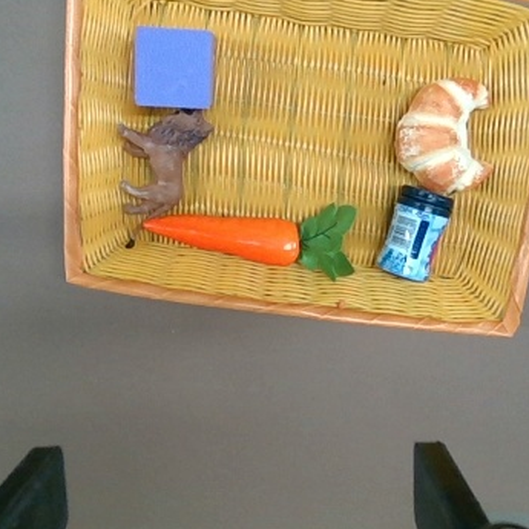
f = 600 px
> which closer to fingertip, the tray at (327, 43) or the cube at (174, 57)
the cube
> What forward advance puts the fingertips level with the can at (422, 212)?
34.9 centimeters
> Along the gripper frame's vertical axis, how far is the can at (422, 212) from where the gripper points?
up by 4.1 centimeters
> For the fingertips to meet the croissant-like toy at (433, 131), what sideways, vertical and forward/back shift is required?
right by 14.1 centimeters / up by 10.9 centimeters / forward by 34.4 centimeters
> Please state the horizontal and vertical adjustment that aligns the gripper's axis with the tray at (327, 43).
right by 5.6 centimeters / up by 18.8 centimeters
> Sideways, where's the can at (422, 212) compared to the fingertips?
right by 13.5 centimeters
